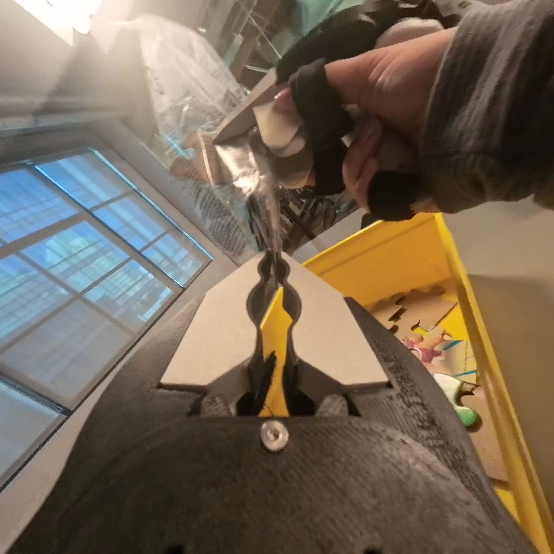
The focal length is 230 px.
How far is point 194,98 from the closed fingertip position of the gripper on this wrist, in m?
0.13

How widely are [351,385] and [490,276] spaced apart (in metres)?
0.26

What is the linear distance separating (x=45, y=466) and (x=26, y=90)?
2937mm

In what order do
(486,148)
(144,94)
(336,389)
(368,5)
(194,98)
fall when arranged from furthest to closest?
(144,94), (194,98), (368,5), (486,148), (336,389)

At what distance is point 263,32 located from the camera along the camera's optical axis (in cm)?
389.2

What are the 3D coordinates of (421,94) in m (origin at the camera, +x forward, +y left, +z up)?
(0.107, -0.067, 0.084)

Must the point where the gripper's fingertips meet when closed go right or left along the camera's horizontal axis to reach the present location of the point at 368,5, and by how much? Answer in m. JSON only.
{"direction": "right", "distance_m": 0.050}

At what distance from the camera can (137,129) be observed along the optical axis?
2.98 meters

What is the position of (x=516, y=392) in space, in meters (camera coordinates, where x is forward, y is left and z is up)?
(0.162, -0.167, -0.081)

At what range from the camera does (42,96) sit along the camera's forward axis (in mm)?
1980

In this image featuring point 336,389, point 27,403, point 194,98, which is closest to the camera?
point 336,389

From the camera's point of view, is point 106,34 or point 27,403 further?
point 27,403

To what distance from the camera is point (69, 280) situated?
227.0 cm

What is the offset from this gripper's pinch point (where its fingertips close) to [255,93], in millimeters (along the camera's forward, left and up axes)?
(4, 15, 109)

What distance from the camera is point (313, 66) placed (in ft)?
0.42

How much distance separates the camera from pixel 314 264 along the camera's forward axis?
13.08 inches

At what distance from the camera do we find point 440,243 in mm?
247

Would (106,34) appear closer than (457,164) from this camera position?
No

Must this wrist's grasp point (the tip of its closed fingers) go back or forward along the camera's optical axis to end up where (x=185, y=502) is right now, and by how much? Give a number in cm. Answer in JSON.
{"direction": "back", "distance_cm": 11.1}

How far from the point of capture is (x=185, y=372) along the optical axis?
6.7 centimetres

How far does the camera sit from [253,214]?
14.7 centimetres

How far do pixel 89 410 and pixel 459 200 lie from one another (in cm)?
266.8

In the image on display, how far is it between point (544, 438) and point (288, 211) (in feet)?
2.66

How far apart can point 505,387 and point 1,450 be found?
106.44 inches

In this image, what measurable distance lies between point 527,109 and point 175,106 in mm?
197

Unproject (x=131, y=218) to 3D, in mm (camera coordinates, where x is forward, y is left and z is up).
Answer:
(2964, 1860, 742)

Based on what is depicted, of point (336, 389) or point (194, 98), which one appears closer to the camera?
point (336, 389)
